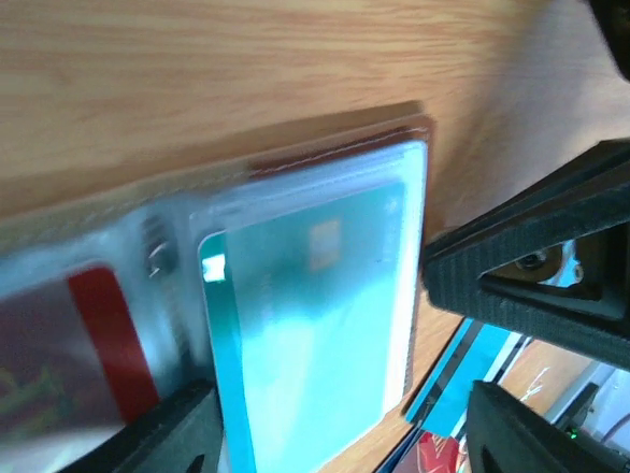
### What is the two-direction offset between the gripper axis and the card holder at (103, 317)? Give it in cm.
4 centimetres to the left and 3 centimetres up

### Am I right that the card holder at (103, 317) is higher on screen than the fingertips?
yes

